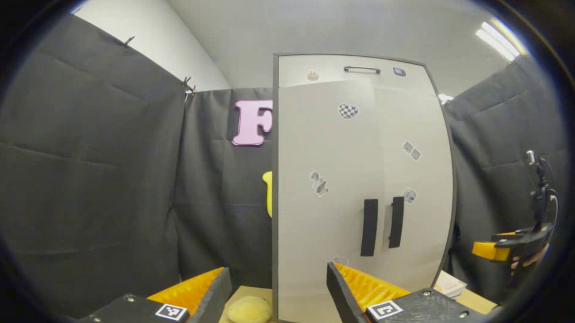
Looking at the pale cabinet at column 338, row 192 and the point at column 265, row 245, the one further back is the point at column 265, row 245.
From the viewpoint of this photo, the point at column 360, row 208 is 16.7 inches away.
The z-distance from the camera to the point at column 315, row 187 is 18.6 inches.
